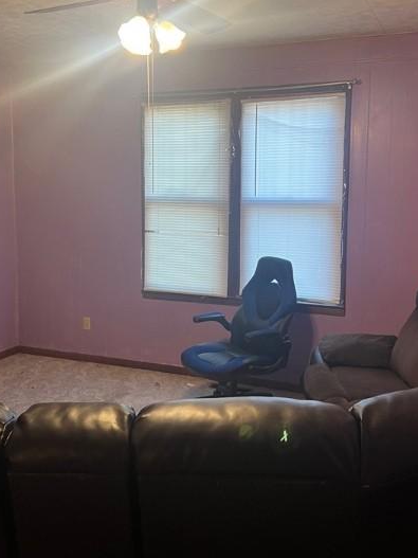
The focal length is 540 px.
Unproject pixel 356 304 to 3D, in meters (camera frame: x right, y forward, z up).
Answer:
(1.09, 4.05, -0.18)

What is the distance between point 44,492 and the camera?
1.33 meters

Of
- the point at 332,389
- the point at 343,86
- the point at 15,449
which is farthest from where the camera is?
the point at 343,86

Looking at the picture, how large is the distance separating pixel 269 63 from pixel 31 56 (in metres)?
2.00

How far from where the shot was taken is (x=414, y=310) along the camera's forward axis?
139 inches

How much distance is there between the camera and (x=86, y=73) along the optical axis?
4.61m

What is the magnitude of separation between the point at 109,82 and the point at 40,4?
146 cm

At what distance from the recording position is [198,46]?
4.06 metres

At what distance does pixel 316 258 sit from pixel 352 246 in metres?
0.29

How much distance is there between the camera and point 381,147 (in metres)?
3.80

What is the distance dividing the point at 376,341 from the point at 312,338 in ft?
2.42

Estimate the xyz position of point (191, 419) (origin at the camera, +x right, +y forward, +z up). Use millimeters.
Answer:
(-43, 1333, -337)

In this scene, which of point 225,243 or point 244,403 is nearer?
point 244,403

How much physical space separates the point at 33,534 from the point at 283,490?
62 cm

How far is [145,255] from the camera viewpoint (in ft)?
15.3

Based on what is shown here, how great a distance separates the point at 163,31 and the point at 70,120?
8.97ft

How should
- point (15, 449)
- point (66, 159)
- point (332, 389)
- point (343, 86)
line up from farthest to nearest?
point (66, 159)
point (343, 86)
point (332, 389)
point (15, 449)

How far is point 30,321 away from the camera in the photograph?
5.17 m

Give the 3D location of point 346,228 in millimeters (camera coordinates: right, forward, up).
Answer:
(1018, 3983, 379)

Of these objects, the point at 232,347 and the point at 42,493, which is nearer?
the point at 42,493

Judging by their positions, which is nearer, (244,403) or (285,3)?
(244,403)

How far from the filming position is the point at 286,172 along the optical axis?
409 centimetres

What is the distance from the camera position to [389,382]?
3144 millimetres
